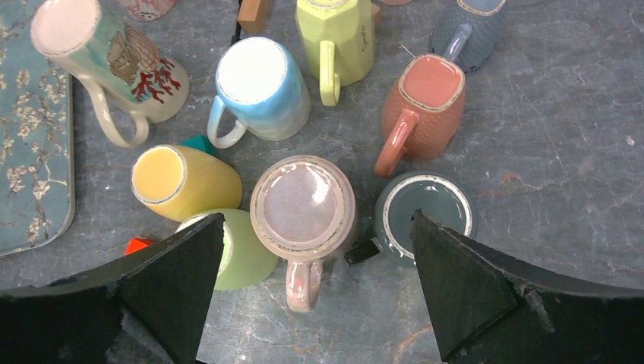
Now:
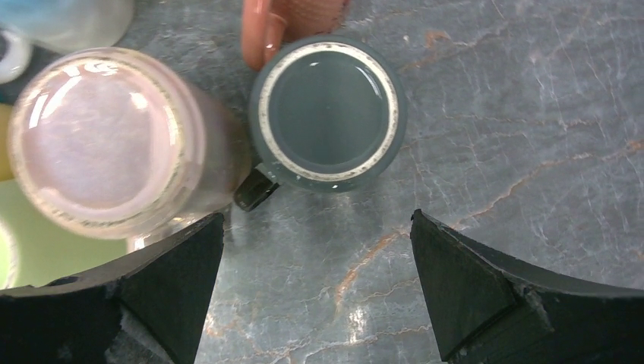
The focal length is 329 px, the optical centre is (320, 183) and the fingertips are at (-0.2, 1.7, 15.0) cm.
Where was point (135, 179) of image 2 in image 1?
[311, 229]
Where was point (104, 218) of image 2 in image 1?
[289, 246]
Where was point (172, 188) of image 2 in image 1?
[330, 240]
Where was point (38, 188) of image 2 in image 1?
[261, 221]
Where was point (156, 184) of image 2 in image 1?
[323, 236]
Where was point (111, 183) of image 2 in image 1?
[296, 228]
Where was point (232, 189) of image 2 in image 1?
[344, 248]
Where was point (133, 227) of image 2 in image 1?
[301, 256]
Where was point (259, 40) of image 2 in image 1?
[390, 161]
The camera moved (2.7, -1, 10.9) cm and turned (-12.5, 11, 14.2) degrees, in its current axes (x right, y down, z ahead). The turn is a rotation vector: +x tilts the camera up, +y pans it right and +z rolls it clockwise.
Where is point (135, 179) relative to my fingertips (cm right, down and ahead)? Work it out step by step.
Same point in image 1: (311, 229)
Lens distortion: small
Corrected for the turn = (311, 229) rotated by (12.5, -11, -14.2) degrees = (250, 166)
Parallax in x = 250 - 135 = 115 px
Pixels from centre = 250 - 320 = -70 px
Depth = (focal length * move right - pixels from centre * move ahead) / parallax = (329 * 2.7 - (-70) * 10.9) / 115 = (888.3 - (-763)) / 115 = 1651.3 / 115 = 14.4 cm
Right of the camera = (x - centre x) * depth / focal length = (135 - 320) * 14.4 / 329 = -8.1 cm
Down from the camera = (y - centre y) * depth / focal length = (179 - 183) * 14.4 / 329 = -0.2 cm
From the fingertips = (right, down, depth) - fingertips = (-8.1, -0.2, 14.4) - (-0.2, 1.7, 15.0) = (-7.9, -1.9, -0.6) cm
Between the fingers? no
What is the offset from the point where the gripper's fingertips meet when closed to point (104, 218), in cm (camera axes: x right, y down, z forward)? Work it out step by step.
Same point in image 1: (289, 246)
Lens distortion: small
Corrected for the turn = (289, 246) rotated by (12.5, -11, -14.2) degrees = (233, 188)
Parallax in x = 233 - 104 = 129 px
Pixels from centre = 233 - 320 = -87 px
Depth = (focal length * move right - pixels from centre * move ahead) / parallax = (329 * 2.7 - (-87) * 10.9) / 129 = (888.3 - (-948.3)) / 129 = 1836.6 / 129 = 14.2 cm
Right of the camera = (x - centre x) * depth / focal length = (104 - 320) * 14.2 / 329 = -9.3 cm
Down from the camera = (y - centre y) * depth / focal length = (218 - 183) * 14.2 / 329 = 1.5 cm
From the fingertips = (right, down, depth) - fingertips = (-9.3, 1.5, 14.2) - (-0.2, 1.7, 15.0) = (-9.1, -0.2, -0.8) cm
Between the fingers? no
